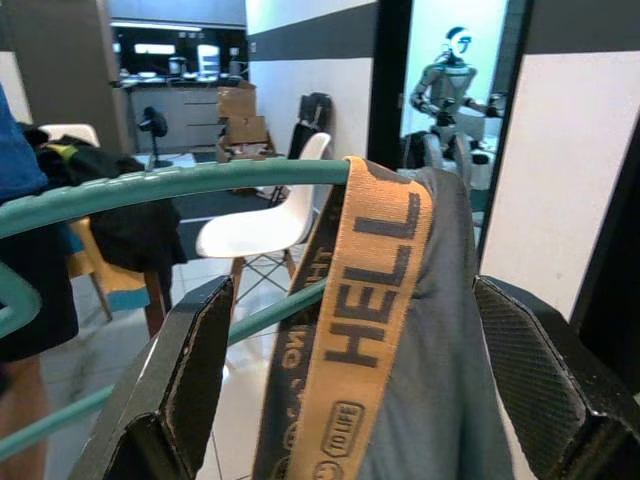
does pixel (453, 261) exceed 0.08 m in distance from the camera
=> Yes.
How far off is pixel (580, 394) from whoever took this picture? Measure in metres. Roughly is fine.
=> 0.07
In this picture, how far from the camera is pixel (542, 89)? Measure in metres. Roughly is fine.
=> 0.92
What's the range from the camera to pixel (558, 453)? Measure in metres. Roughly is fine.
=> 0.07
